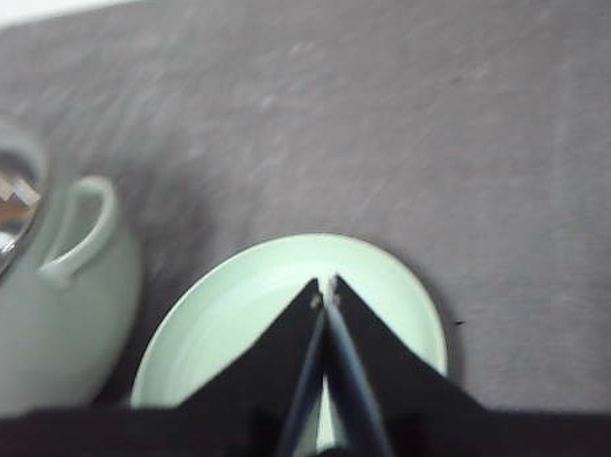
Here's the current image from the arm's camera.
**Is the plate at (210, 325) to the gripper's left or to its right?**
Left.

